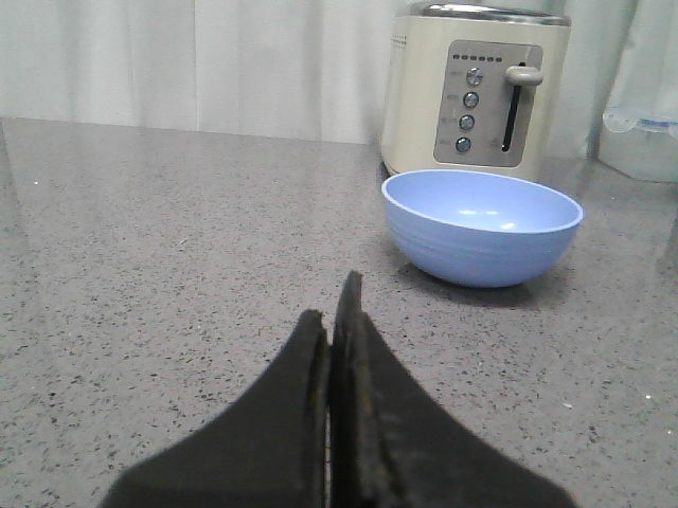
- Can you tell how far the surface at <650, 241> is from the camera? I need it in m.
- 0.462 m or so.
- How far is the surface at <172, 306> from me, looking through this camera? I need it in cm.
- Depth: 30.9 cm.
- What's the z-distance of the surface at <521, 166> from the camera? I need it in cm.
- Looks like 49.9 cm.
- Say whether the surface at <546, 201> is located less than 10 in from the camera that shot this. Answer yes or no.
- no
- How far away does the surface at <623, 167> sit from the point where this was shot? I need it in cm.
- The camera is 68.4 cm from the surface at <623, 167>.
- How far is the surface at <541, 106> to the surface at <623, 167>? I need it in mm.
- Roughly 277 mm.
